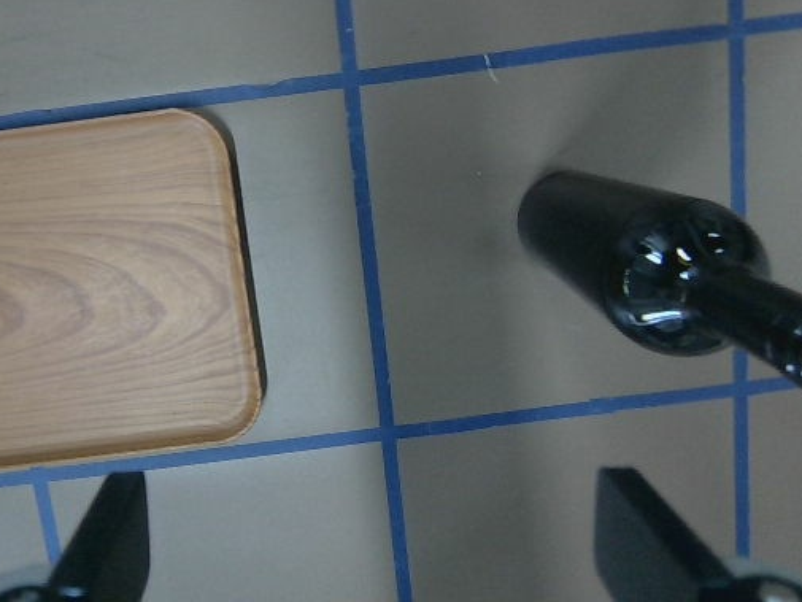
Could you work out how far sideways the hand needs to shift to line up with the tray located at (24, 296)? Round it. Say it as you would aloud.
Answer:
left by twenty centimetres
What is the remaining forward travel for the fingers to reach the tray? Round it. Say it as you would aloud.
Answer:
thirty-two centimetres
